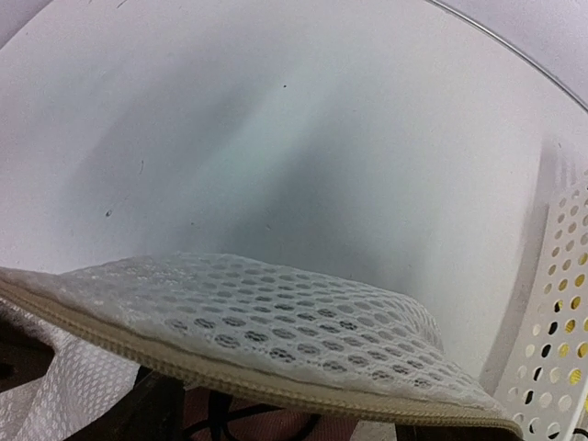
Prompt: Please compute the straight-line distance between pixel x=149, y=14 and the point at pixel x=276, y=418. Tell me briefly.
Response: Close to 36.3 cm.

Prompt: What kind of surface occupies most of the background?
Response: A smooth, white surface

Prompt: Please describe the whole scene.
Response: A white mesh bag edged with a beige zipper extends across the lower part of the view, with dark cords or straps and some reddish-brown material visible below the zipper. Behind it is a plain white surface with soft shadows and a few small dark specks. A white panel perforated with round holes stands at the right, with some yellow and black showing through the holes.

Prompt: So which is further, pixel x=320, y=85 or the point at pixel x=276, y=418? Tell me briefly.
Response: Probably pixel x=320, y=85.

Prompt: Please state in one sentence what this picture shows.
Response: The picture shows a white mesh bag with a beige zipper, seen close up in front of a smooth white surface.

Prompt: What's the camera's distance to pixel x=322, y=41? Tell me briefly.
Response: 24.2 cm from the camera.

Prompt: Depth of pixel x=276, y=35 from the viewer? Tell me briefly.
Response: Around 24.2 cm.

